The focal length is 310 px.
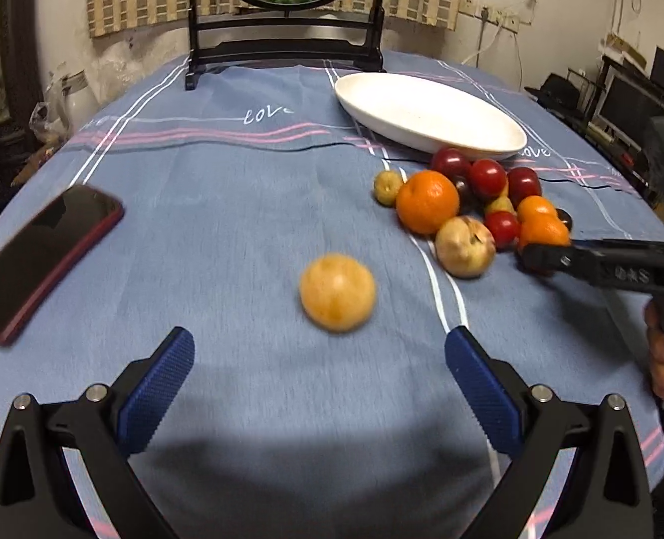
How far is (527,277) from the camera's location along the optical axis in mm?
197

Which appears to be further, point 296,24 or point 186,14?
point 186,14

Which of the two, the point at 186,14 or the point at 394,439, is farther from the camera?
the point at 186,14

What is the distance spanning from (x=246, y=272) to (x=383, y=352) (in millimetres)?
92

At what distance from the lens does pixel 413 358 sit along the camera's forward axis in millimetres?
152

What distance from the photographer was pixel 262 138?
11.34 inches

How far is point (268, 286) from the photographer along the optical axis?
0.18 m

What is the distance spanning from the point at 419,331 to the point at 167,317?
14.1cm

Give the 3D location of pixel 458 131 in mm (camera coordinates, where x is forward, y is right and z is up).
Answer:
(345, 166, 173)

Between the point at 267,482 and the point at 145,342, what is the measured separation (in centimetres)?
9.7

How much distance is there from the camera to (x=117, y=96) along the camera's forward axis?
3.030 ft

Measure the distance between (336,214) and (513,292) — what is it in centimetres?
14.0

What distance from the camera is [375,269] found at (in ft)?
0.63

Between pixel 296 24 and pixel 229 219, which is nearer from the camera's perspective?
pixel 229 219

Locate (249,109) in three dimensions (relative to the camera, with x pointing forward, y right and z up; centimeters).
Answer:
(33.6, -10.2, 19.7)

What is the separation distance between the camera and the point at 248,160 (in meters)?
0.26

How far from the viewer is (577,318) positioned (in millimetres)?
173

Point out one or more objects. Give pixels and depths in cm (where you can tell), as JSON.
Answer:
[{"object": "dark red phone", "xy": [43, 262]}, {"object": "black stand", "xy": [288, 47], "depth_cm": 45.1}, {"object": "lone yellowish fruit", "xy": [337, 291], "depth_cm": 14.6}]
